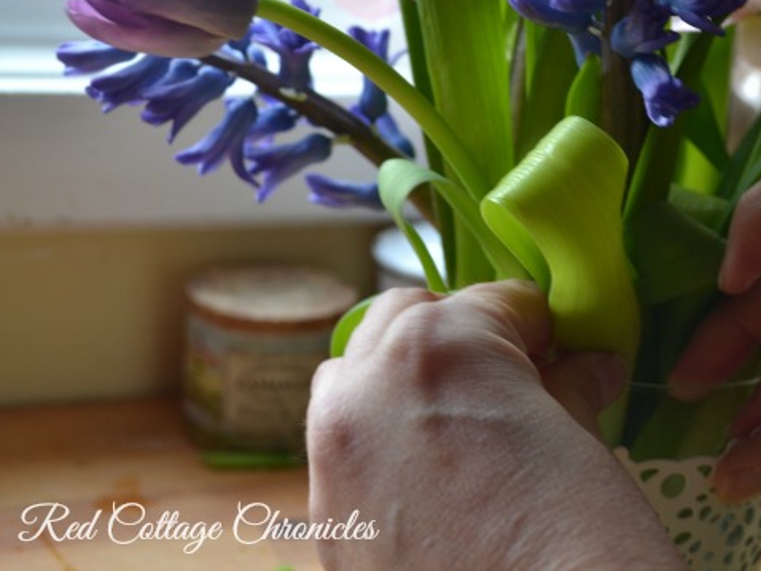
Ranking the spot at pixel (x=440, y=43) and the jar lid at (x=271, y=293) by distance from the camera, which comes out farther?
The jar lid at (x=271, y=293)

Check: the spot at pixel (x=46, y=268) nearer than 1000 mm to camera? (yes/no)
Yes

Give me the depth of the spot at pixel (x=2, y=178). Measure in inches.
32.4 in

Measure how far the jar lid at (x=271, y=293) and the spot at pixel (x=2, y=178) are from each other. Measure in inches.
4.7 in

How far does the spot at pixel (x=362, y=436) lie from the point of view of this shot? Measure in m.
0.539 m

